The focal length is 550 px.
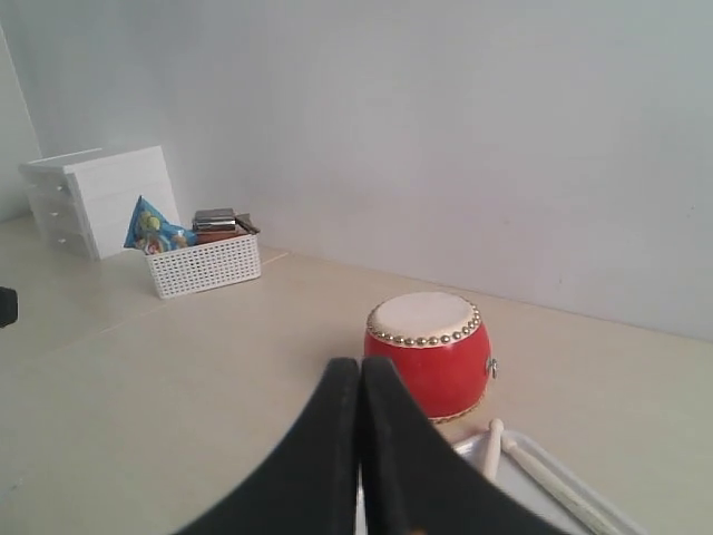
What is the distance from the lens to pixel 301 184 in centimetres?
111.3

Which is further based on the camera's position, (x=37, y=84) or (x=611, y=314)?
(x=37, y=84)

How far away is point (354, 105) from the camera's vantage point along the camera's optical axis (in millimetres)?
937

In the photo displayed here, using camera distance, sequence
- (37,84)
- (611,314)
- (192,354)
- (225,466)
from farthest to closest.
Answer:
(37,84)
(192,354)
(611,314)
(225,466)

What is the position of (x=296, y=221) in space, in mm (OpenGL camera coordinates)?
(-123, 52, -1167)

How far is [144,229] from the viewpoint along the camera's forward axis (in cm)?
106.1

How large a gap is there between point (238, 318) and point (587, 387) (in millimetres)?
549

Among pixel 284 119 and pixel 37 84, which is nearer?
pixel 284 119

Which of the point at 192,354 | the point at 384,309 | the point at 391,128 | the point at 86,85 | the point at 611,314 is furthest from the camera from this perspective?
the point at 86,85

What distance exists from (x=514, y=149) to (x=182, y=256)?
0.631 metres

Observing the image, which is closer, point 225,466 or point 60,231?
point 225,466

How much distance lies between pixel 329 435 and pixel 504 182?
29.24 inches

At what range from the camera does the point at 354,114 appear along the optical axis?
94.4 centimetres

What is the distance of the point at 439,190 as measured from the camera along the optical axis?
0.869 metres

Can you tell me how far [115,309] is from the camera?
1.044 meters

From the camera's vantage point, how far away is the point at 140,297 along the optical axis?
1.085 meters

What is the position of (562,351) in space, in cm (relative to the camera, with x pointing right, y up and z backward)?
(25.8, -13.2, -68.8)

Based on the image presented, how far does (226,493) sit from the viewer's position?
1.737 feet

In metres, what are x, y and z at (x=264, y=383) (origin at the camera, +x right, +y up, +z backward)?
(-0.116, -0.178, -0.709)

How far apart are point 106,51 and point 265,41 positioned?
690 millimetres

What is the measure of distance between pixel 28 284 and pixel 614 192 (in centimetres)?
121.9

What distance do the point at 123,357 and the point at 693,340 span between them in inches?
30.84

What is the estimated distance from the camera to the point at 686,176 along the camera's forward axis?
0.620m
